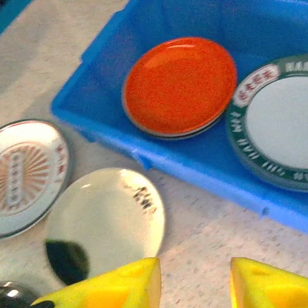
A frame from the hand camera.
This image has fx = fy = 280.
(1) Where along the depth axis is the blue plastic bin at 197,176, counting from the camera? No need to be exact.
Solution: Somewhere near 25 centimetres.
(2) In the approach direction, what's the distance between the fingertips and the cream plate at 104,219? No need to be exact.
Solution: Approximately 22 centimetres.
(3) Lateral shift needed to align the end effector with the sunburst plate at 13,177? No need to be exact.
Solution: About 26 centimetres left.
(4) What move in the plane normal to the approach direction makes the tool tip face the orange-red plate at 179,86 head-on? No need to be exact.
Solution: I'd say 2 centimetres left and 0 centimetres up.
